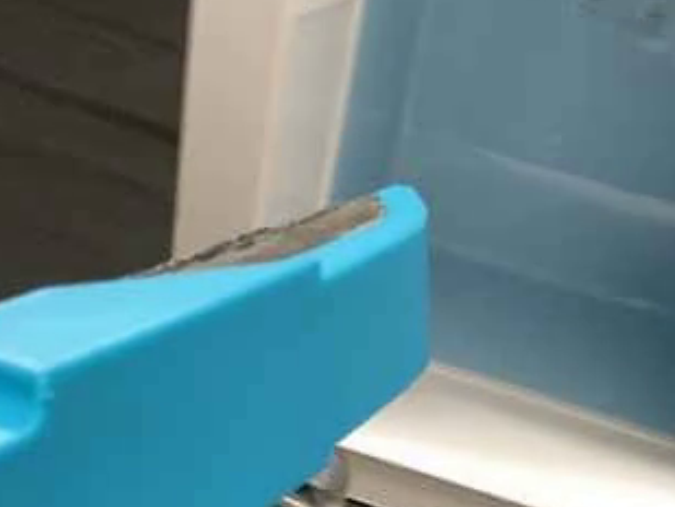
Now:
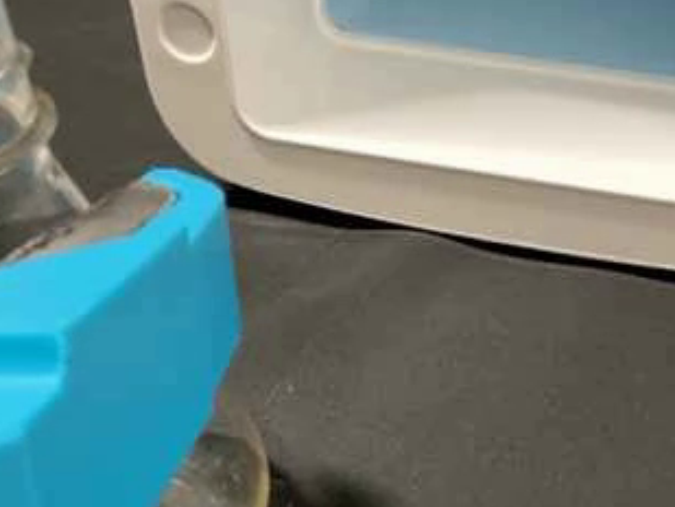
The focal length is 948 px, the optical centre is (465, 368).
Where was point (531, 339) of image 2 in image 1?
out of view
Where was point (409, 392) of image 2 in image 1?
out of view
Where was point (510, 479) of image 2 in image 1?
out of view
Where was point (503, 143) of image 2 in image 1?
[439, 446]
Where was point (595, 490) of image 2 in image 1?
out of view
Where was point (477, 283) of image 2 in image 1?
out of view
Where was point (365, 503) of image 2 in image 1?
out of view
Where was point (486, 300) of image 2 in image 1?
out of view
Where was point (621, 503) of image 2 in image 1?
out of view
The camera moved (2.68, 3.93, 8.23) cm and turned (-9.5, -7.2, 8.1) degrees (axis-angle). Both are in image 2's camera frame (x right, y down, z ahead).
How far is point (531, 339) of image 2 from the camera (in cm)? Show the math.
In image 1: out of view, so can't triangulate
Depth ≈ 28.4 cm
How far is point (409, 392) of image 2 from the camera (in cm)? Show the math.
In image 1: out of view, so can't triangulate
Depth ≈ 26.5 cm
